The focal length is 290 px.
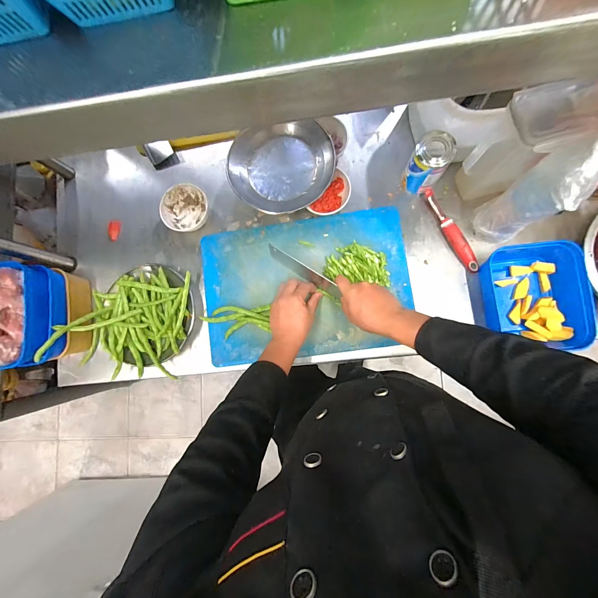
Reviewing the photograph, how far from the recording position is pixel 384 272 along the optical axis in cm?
59.6

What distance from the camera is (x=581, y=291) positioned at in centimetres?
52.5

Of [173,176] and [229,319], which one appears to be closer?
[229,319]

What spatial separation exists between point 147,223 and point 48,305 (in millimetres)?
266

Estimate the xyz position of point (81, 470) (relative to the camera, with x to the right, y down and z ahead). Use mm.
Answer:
(-1171, 923, 1542)

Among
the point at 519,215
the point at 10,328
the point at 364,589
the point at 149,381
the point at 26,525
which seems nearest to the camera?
the point at 364,589

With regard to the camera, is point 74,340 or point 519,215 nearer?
point 519,215

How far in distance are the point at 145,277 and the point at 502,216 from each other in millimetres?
737

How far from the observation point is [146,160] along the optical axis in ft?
2.31

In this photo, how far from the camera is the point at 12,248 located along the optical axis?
0.56 metres

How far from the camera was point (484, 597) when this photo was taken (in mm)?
143

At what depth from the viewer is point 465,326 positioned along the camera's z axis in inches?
14.88

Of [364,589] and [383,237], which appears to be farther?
[383,237]

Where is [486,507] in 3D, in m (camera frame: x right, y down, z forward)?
(0.124, 0.138, 0.190)

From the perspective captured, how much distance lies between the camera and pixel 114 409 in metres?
1.53

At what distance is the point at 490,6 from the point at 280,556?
400 mm

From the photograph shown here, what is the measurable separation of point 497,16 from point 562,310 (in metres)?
0.57

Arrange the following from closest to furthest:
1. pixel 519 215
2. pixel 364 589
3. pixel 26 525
pixel 364 589 → pixel 519 215 → pixel 26 525

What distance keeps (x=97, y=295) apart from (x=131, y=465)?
4.258 feet

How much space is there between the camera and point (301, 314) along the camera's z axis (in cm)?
53.1

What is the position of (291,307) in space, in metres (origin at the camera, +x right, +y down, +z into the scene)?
(-0.013, 0.016, 0.529)

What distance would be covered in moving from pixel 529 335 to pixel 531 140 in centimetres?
36.1

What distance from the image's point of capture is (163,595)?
0.22 meters
